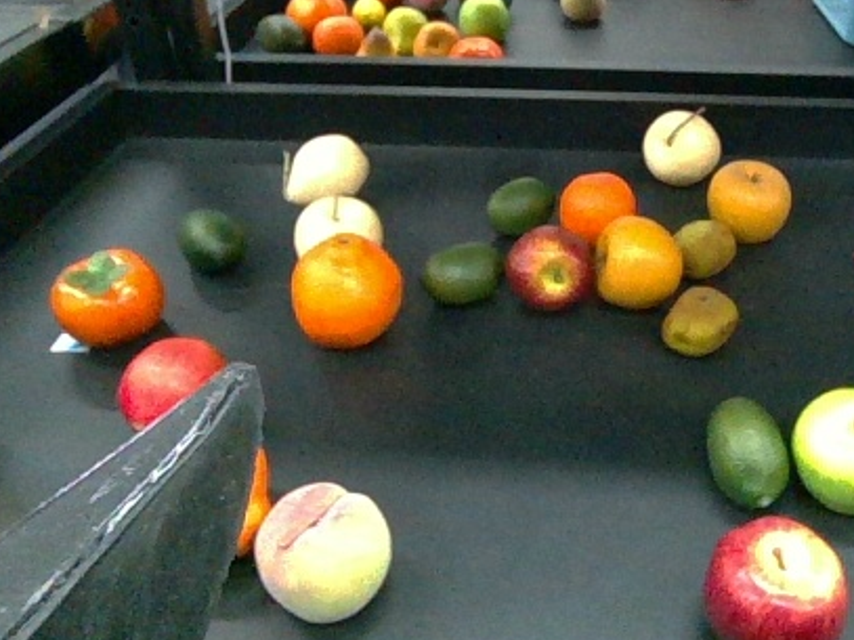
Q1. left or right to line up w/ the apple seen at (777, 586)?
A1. right

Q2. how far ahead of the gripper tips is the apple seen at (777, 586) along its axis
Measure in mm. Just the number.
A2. 225

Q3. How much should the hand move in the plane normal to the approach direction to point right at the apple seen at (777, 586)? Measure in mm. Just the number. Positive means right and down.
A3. (122, 350)

